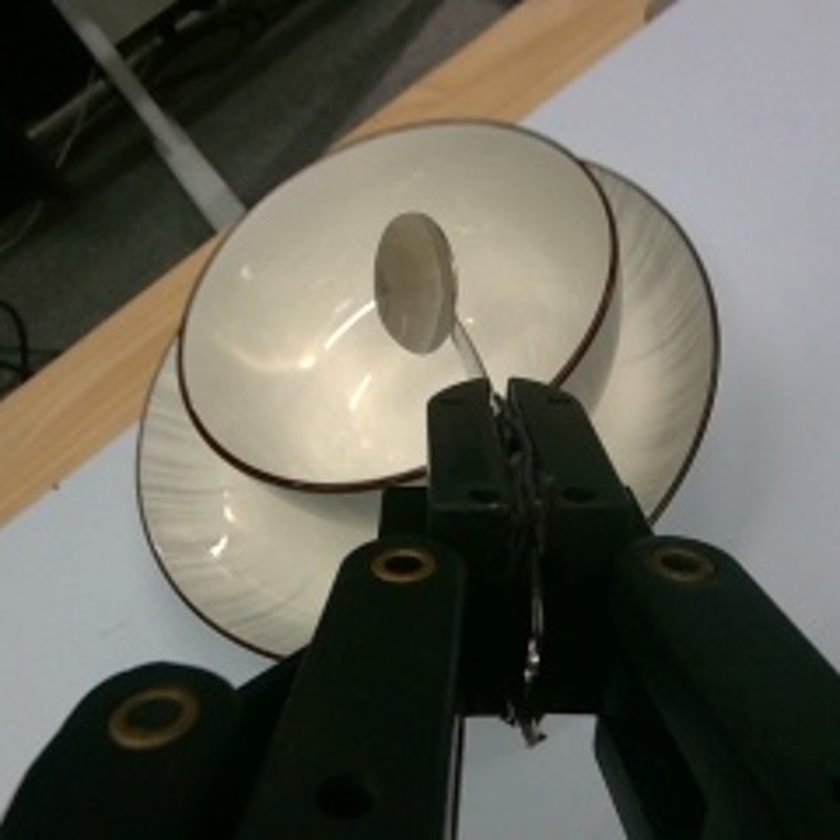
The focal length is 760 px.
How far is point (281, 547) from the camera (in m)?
0.224
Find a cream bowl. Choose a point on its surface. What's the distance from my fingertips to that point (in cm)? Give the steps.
Where the fingertips would meet: pixel (496, 464), depth ≈ 11.2 cm
Cream bowl: pixel (306, 393), depth ≈ 22.3 cm
Forward = object depth − fingertip depth = 22.3 − 11.2 = 11.1 cm
Right of the fingertips ≈ -4.5 cm
Down from the fingertips ≈ -1.4 cm
Total distance = √(forward² + right² + down²) = √(11.1² + (-4.5)² + (-1.4)²) = 12.1 cm
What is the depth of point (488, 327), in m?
0.224
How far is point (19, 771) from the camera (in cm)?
23.4
